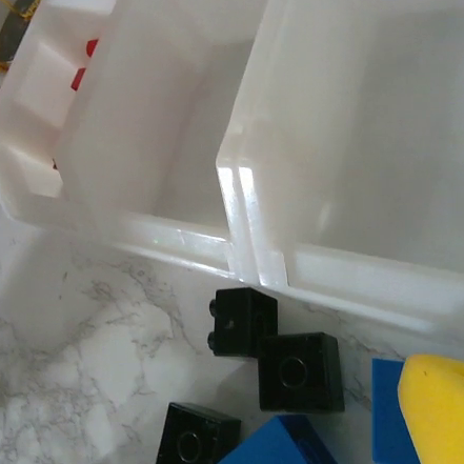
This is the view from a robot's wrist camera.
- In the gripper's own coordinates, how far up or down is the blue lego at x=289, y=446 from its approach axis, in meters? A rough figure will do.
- 0.08 metres down
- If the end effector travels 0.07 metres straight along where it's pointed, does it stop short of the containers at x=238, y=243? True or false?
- true
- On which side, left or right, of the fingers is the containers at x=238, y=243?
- right
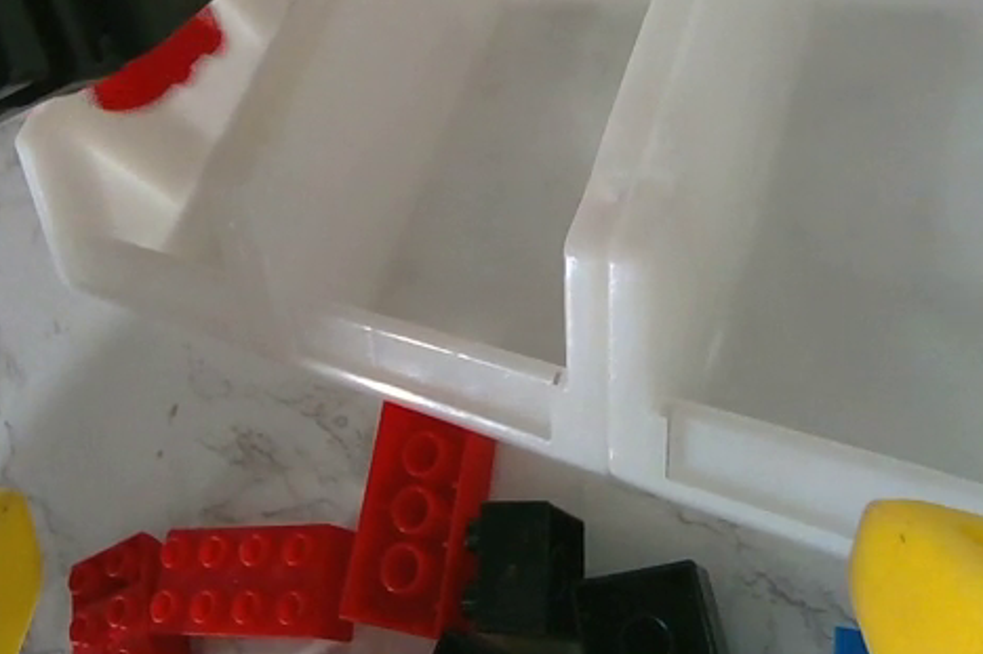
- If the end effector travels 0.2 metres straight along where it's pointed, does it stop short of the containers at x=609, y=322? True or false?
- false
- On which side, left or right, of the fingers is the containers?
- right
